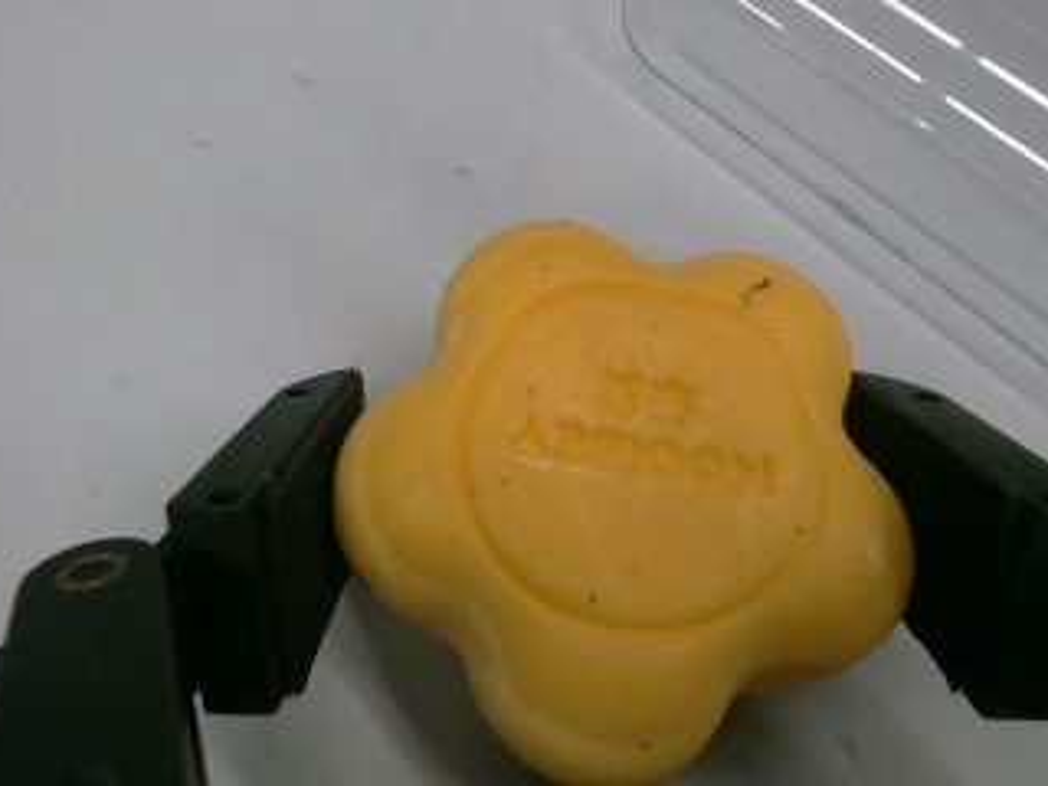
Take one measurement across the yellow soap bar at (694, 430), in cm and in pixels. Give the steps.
Physical span: about 5.6 cm
Edges: (454, 643), (830, 311)
Span in the image = sqrt((830 - 454)^2 + (643 - 311)^2) = 502 px
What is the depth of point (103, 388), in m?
0.109
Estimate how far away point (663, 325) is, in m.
0.078
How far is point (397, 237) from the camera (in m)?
0.121
